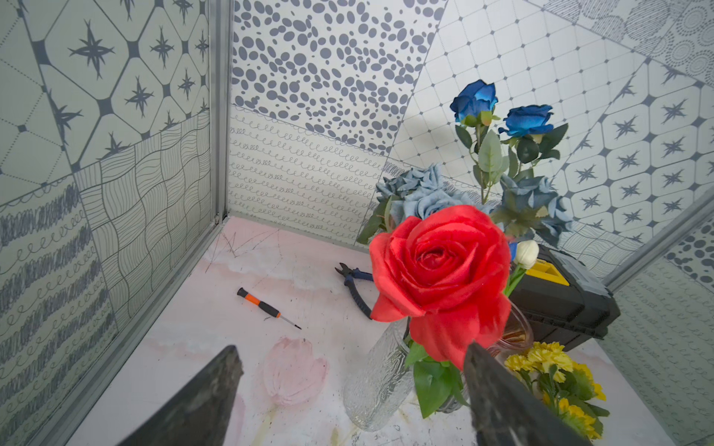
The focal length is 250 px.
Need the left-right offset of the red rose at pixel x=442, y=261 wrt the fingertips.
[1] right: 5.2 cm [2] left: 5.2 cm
[1] right: 5.2 cm
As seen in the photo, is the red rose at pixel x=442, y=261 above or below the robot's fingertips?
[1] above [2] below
[1] above
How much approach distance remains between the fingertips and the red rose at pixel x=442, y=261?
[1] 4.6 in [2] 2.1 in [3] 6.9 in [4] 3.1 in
[2] 2.1 in
